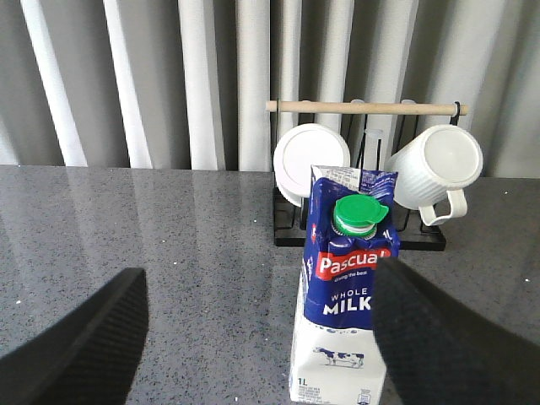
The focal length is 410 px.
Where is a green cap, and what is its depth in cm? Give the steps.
Position in the image: (357, 211)
Edges: (333, 215), (386, 215)
Size in the image = 386 - 333 = 53 px
Actual size ≈ 3.4 cm
Depth = focal length × actual size / size in the image = 410 × 3.4 / 53 = 26.3 cm
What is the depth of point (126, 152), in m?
0.74
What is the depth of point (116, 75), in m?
0.64
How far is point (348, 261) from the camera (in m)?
0.28
